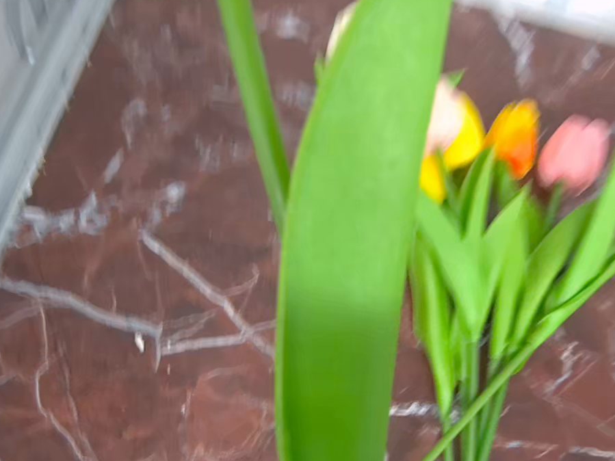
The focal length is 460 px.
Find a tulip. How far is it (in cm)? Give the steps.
Pixel: (572, 158)
Opposite edges: (564, 188), (584, 117)
Apparent span = √((584 - 564)² + (188 - 117)²) = 74 px
Actual span ≈ 4.7 cm
Depth = focal length · actual span / apparent span = 460 · 4.7 / 74 = 29.2 cm
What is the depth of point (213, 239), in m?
0.293
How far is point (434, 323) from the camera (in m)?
0.271
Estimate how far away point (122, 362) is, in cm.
27.0
